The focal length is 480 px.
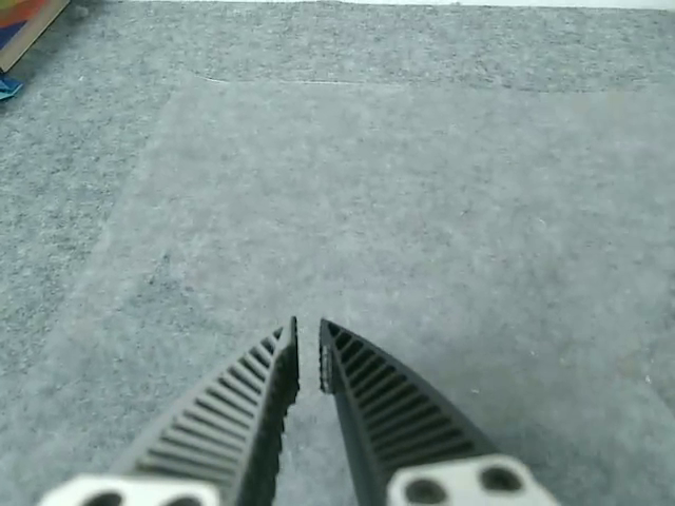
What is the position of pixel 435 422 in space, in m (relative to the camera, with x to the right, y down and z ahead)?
(0.019, 0.032, 0.090)

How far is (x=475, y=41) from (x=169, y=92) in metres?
0.236

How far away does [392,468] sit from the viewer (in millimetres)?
80

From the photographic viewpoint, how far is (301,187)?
287 millimetres

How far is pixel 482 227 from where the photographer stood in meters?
0.266

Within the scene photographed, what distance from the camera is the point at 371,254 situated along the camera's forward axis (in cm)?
25.5

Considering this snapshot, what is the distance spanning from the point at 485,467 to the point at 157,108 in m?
0.332

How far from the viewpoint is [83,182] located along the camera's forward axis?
298 mm

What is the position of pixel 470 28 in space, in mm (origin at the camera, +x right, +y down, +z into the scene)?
(109, -180, 383)

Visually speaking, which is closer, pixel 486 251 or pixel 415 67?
pixel 486 251

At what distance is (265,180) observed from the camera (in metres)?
0.291

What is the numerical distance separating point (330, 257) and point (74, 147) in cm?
19.7

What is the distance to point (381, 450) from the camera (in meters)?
0.085

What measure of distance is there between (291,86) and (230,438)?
1.005ft

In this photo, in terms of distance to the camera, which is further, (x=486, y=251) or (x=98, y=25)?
(x=98, y=25)

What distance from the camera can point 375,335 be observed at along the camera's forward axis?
22.8cm

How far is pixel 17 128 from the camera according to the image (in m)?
0.333

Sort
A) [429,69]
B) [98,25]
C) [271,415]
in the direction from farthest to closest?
1. [98,25]
2. [429,69]
3. [271,415]

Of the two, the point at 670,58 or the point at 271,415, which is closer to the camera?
the point at 271,415

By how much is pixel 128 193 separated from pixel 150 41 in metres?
0.173

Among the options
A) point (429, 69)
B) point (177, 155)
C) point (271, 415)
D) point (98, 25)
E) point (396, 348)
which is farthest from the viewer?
point (98, 25)

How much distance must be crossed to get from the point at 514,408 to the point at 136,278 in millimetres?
196

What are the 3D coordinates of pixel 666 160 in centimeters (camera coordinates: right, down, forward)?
(19.9, -5.6, 28.8)
